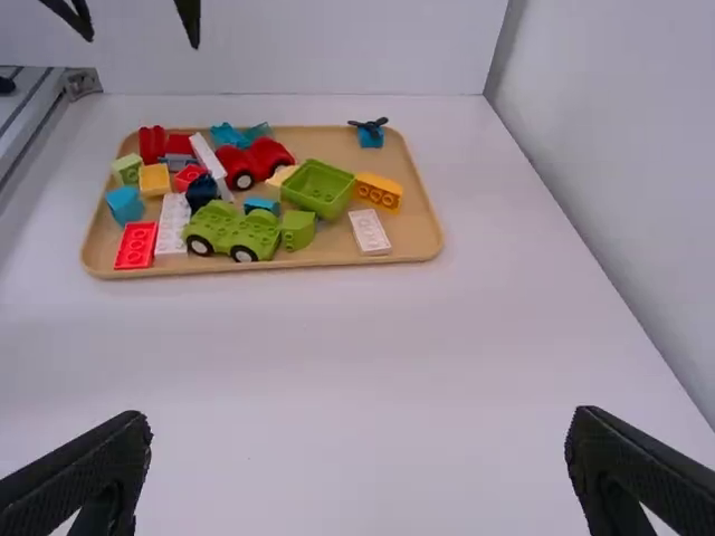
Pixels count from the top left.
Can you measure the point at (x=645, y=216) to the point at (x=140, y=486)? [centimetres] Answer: 52.3 centimetres
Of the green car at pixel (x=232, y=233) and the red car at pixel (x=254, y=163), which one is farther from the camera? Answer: The red car
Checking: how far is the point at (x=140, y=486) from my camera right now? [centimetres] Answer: 9.3 centimetres
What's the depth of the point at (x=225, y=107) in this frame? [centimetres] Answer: 67.3 centimetres
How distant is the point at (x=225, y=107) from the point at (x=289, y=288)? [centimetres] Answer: 38.2 centimetres
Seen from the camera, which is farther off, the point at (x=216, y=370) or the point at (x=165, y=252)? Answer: The point at (x=165, y=252)
